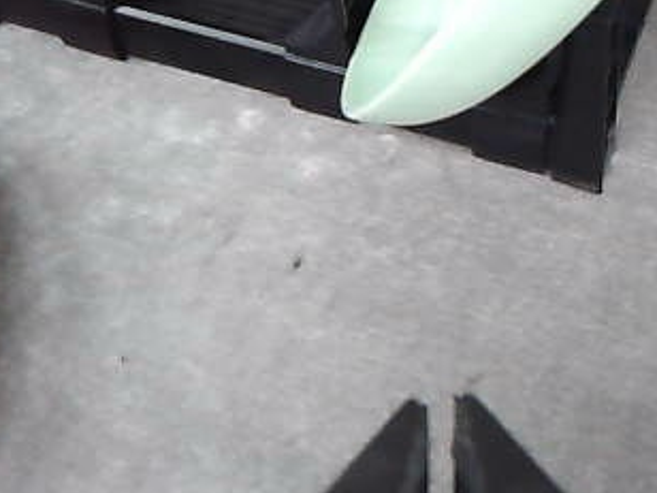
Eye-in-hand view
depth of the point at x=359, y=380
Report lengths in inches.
That's 10.6 inches.
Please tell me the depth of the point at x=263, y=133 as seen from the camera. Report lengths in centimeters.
It's about 31.2 centimeters away.
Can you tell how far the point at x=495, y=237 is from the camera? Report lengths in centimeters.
It's roughly 27.9 centimeters from the lens.
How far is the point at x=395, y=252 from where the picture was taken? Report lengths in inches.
11.2 inches.
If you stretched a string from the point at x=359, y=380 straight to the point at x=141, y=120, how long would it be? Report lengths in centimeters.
Just about 11.8 centimeters.
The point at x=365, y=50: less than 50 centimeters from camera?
yes
